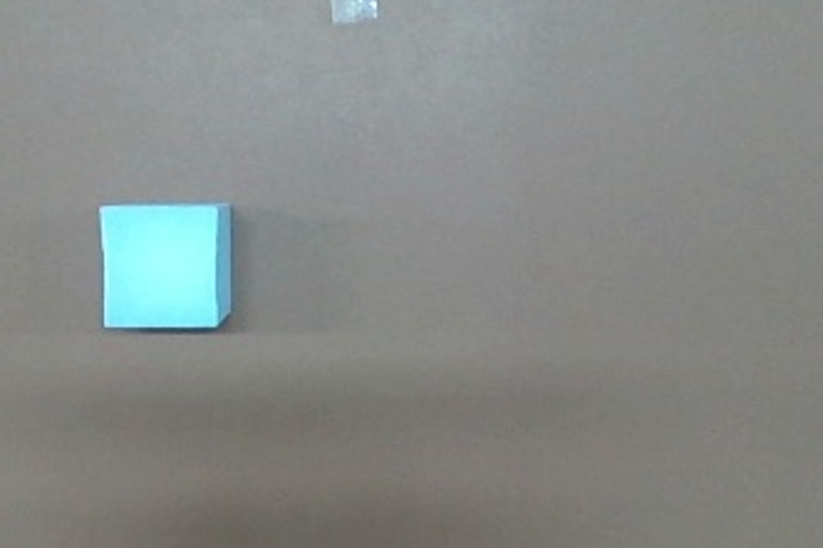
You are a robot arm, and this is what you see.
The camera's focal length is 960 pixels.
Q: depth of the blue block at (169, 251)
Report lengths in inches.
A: Its depth is about 19.3 in.
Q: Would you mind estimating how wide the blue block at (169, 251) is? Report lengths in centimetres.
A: The blue block at (169, 251): about 6.3 cm.
